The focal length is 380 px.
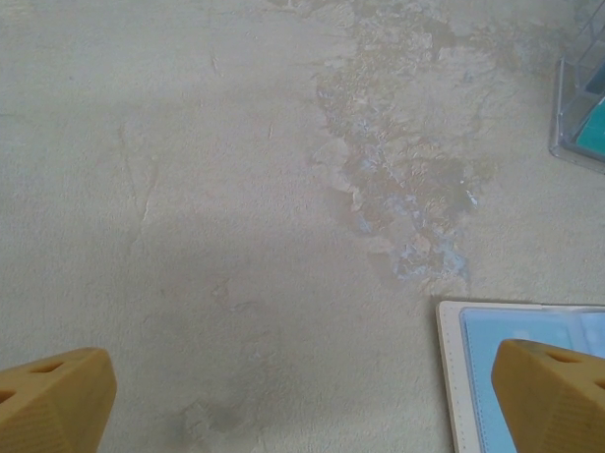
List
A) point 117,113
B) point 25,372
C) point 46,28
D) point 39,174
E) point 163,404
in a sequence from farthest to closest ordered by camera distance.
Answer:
point 46,28 > point 117,113 > point 39,174 > point 163,404 > point 25,372

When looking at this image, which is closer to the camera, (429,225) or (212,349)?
(212,349)

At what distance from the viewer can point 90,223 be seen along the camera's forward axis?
196mm

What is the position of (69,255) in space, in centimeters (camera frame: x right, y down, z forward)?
(-11.6, 1.5, 18.8)

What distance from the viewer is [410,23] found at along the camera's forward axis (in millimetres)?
286

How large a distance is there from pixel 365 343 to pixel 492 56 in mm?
232

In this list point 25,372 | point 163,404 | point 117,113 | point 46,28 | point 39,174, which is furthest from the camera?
point 46,28

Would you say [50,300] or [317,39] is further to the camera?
[317,39]

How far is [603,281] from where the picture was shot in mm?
214

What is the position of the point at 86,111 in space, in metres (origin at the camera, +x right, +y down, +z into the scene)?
(-0.129, -0.069, 0.223)

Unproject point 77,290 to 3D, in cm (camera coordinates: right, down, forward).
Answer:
(-10.8, 3.1, 18.1)

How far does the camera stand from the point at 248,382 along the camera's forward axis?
0.17 metres

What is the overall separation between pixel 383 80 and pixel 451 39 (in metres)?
0.07

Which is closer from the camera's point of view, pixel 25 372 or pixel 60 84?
pixel 25 372

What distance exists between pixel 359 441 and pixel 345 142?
0.16 metres

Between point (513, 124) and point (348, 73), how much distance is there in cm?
11.5

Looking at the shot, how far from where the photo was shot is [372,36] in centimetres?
27.5

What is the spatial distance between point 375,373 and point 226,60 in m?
0.21

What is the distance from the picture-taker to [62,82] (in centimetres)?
23.0

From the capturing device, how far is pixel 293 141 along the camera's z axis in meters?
0.23

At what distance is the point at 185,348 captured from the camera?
0.18 metres

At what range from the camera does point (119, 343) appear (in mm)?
174

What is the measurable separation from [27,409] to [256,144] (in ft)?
0.59
